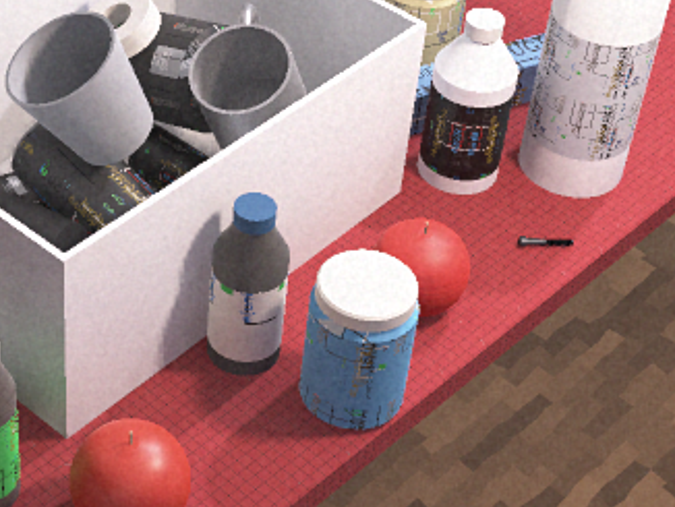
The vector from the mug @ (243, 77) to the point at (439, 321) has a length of 24.5 cm.
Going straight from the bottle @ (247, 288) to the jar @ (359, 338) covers 9.0 cm.
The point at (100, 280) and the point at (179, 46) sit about 26.6 cm from each other.
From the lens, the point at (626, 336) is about 259.2 cm away.
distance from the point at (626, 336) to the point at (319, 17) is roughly 139.4 cm
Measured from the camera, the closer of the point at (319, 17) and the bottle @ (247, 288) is the bottle @ (247, 288).
